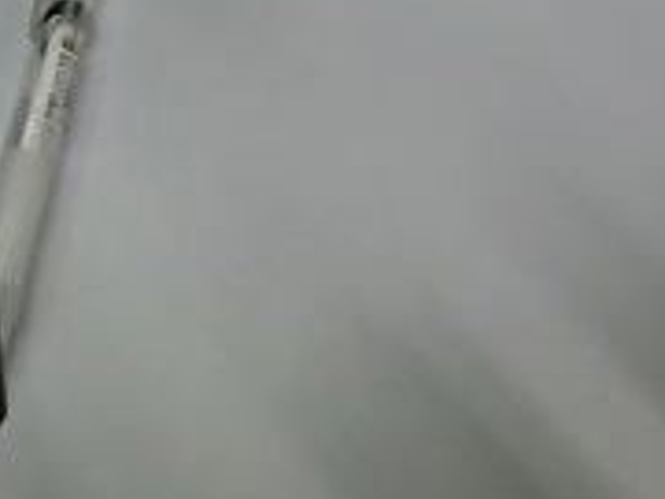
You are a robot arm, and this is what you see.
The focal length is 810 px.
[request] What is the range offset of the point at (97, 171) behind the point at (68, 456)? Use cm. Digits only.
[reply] 2.8
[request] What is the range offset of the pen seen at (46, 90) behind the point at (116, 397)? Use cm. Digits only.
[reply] 2.3
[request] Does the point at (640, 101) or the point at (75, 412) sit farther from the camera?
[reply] point at (640, 101)
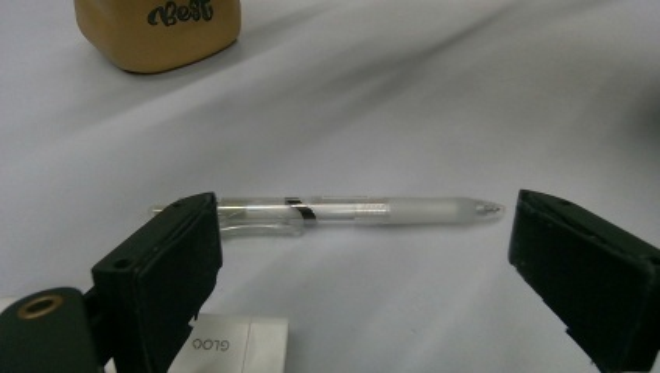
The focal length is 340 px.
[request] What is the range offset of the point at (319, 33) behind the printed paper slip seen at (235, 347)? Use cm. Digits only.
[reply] 11.6
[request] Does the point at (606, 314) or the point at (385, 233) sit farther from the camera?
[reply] point at (385, 233)
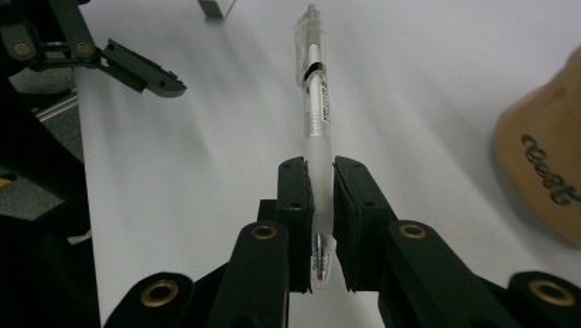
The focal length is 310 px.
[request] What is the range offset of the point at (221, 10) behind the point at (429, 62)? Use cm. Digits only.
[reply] 4.9
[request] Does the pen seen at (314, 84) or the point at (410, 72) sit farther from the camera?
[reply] point at (410, 72)
